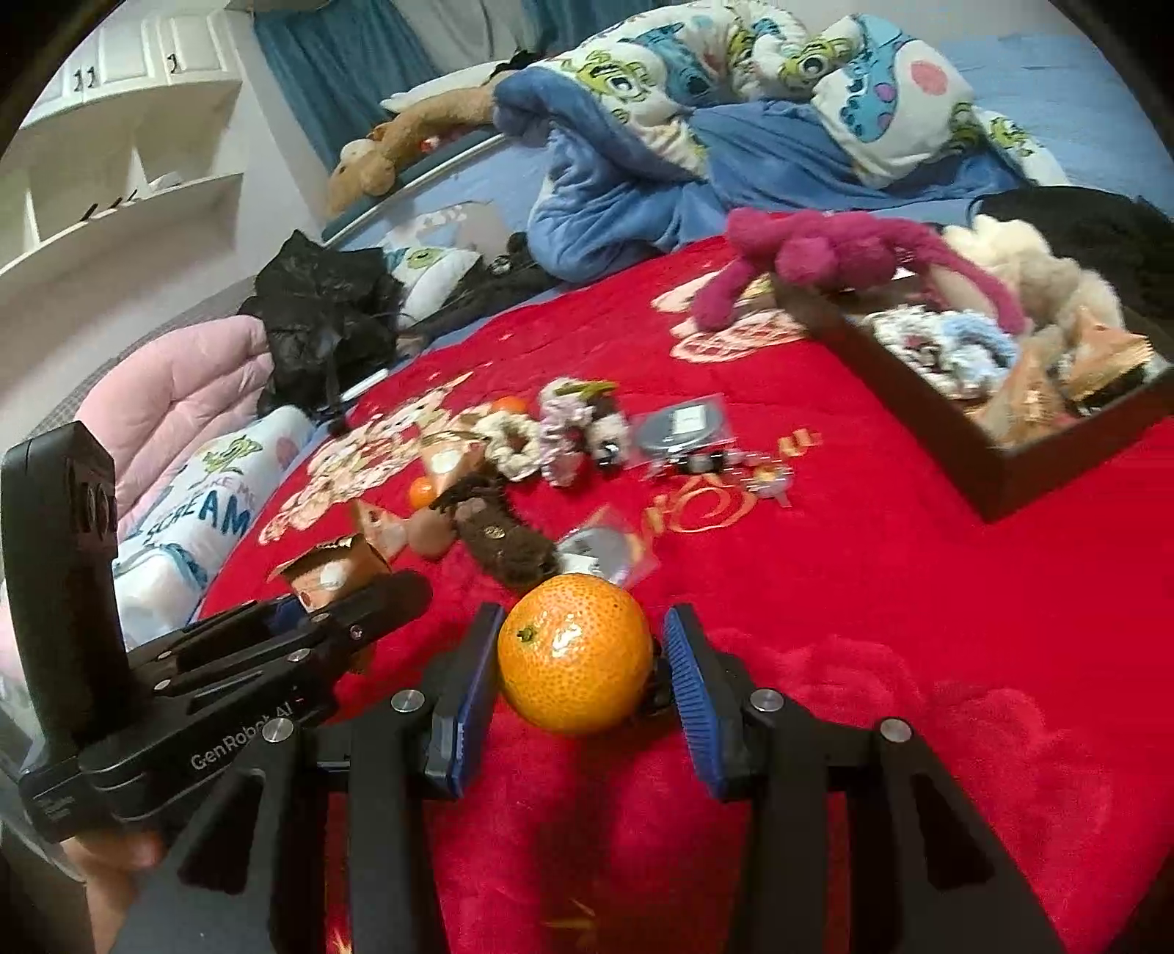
Operator: Find the true width of the tangerine at pixel [577, 641]. A rough figure will do. Tell me briefly.
Robot: The tangerine at pixel [577, 641]: about 36mm.
Operator: I want to know how far the tangerine at pixel [577, 641] is from the camera. A rough figure will do. Tell me briefly.
Robot: Somewhere near 93mm.
